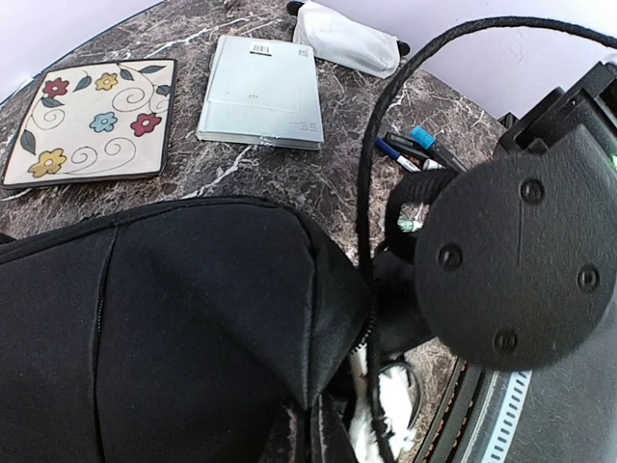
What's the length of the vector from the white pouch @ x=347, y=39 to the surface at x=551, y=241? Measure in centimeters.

About 51.3 cm, straight-line.

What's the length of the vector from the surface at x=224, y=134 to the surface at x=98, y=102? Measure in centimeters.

About 18.3 cm, straight-line.

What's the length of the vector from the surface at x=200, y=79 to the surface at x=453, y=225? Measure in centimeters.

About 44.0 cm, straight-line.

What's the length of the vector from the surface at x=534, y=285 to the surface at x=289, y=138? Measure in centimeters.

About 34.2 cm, straight-line.

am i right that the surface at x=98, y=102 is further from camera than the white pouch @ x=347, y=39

No

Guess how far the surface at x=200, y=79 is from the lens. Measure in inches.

The surface at x=200, y=79 sits about 16.5 in away.

